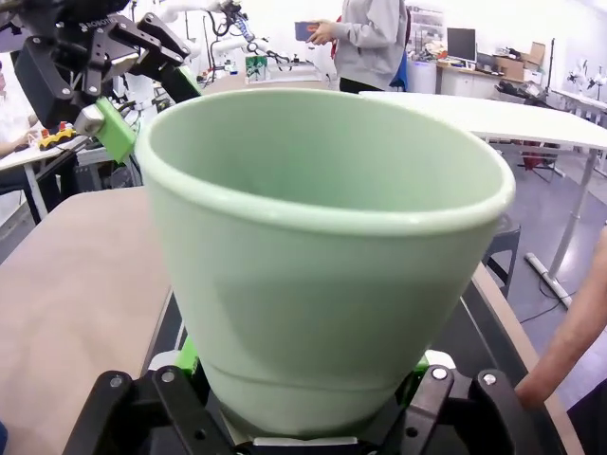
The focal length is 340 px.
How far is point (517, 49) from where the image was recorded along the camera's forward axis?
10.412 ft

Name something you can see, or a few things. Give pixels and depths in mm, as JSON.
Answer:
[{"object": "tumbler", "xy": [322, 255], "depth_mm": 47}]

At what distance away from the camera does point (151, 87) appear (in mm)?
1239

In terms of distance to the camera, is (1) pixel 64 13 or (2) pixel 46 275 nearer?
(1) pixel 64 13

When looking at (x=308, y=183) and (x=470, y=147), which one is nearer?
(x=470, y=147)

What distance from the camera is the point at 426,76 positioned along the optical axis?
3.000 meters

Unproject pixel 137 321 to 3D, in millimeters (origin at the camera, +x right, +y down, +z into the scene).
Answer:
(-145, 75, 267)

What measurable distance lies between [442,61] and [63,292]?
3.861m

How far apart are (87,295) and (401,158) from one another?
325 millimetres

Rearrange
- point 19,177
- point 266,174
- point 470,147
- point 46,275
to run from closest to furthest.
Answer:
1. point 470,147
2. point 266,174
3. point 46,275
4. point 19,177

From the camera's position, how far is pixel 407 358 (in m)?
0.073

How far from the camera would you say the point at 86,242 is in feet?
1.242

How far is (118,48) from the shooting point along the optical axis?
191 millimetres

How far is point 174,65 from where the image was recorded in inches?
9.61

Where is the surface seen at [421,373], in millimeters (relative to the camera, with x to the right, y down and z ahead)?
(38, 45, 101)

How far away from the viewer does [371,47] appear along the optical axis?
1.520 meters

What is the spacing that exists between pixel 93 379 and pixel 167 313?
8.4 centimetres

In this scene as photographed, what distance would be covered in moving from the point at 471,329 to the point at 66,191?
2328mm
